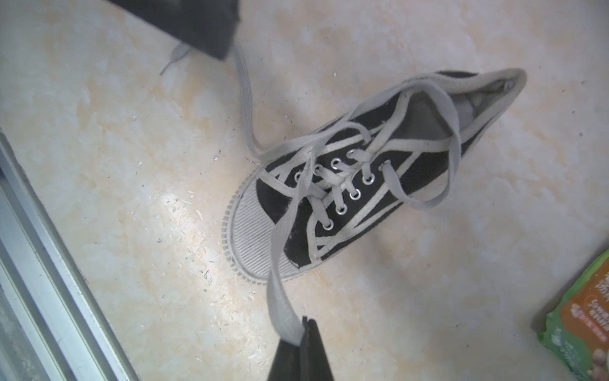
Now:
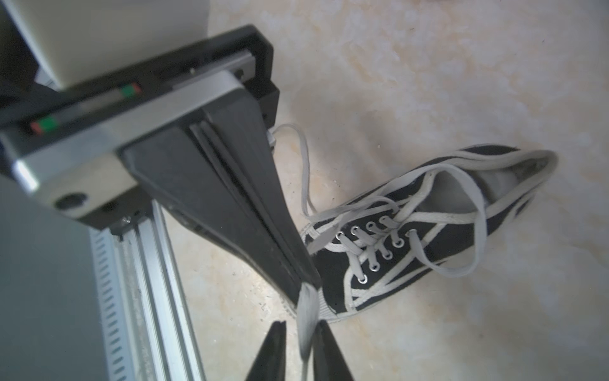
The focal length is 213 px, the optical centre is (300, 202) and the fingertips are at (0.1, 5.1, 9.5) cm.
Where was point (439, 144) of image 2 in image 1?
[397, 75]
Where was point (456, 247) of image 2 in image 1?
[424, 179]
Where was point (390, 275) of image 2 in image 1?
[359, 217]
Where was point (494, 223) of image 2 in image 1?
[460, 153]
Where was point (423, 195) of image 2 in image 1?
[398, 120]
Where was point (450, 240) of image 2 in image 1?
[421, 172]
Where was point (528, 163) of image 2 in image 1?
[495, 86]
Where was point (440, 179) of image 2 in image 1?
[412, 104]
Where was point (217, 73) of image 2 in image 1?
out of view
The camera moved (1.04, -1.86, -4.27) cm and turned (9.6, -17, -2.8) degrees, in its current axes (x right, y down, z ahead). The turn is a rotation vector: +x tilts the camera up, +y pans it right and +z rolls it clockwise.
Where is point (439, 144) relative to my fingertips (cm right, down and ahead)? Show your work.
In image 1: (397, 75)
Lens distortion: small
Corrected for the turn = (397, 75) rotated by (-9.6, 17, 2.8) degrees = (481, 106)
Disparity in x = 481 - 439 = 42 px
Pixels from centre = 481 - 300 = 181 px
Depth = (focal length · move right - pixels from centre · move ahead) / disparity = (213 · 1.04 - 181 · (-4.27)) / 42 = (221.52 - (-772.87)) / 42 = 994.39 / 42 = 23.7 cm
Right of the camera ≈ 15.5 cm
Down from the camera ≈ -6.0 cm
Offset = (right, down, depth) - fingertips = (15.5, -6.0, 23.7) - (0.1, 5.1, 9.5) = (15.4, -11.1, 14.2) cm
Between the fingers? no
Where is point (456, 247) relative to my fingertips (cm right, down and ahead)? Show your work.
In image 1: (424, 179)
Lens distortion: small
Corrected for the turn = (424, 179) rotated by (-9.6, 17, 2.8) degrees = (530, 223)
Disparity in x = 530 - 456 = 74 px
Pixels from centre = 530 - 300 = 230 px
Depth = (focal length · move right - pixels from centre · move ahead) / disparity = (213 · 1.04 - 230 · (-4.27)) / 74 = (221.52 - (-982.1)) / 74 = 1203.62 / 74 = 16.3 cm
Right of the camera ≈ 12.0 cm
Down from the camera ≈ 3.2 cm
Offset = (right, down, depth) - fingertips = (12.0, 3.2, 16.3) - (0.1, 5.1, 9.5) = (11.9, -1.9, 6.8) cm
Between the fingers? no
